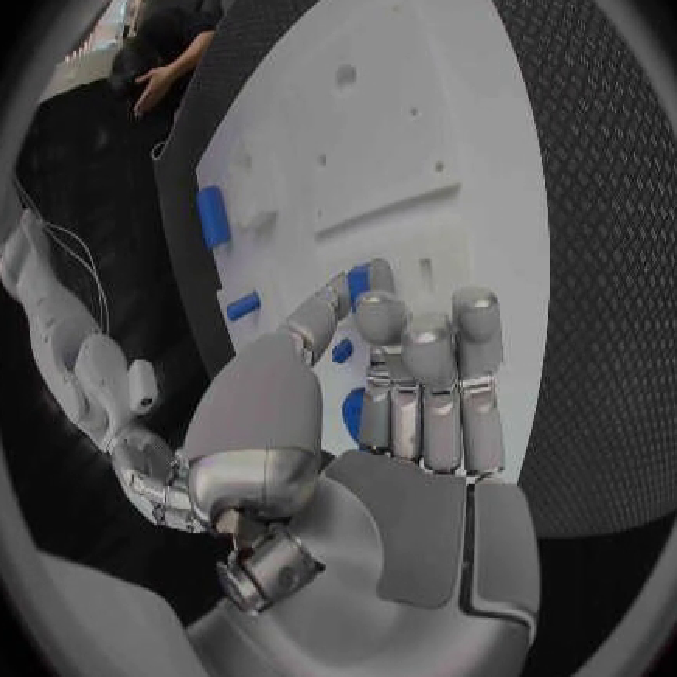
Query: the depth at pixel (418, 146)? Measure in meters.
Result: 0.096 meters
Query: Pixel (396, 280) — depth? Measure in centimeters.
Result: 13.3 centimeters
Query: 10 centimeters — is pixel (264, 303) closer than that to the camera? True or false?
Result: false
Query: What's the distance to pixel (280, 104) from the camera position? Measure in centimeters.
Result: 14.2 centimeters
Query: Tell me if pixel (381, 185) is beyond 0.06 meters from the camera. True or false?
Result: true
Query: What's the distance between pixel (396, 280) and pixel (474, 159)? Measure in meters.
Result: 0.078 meters
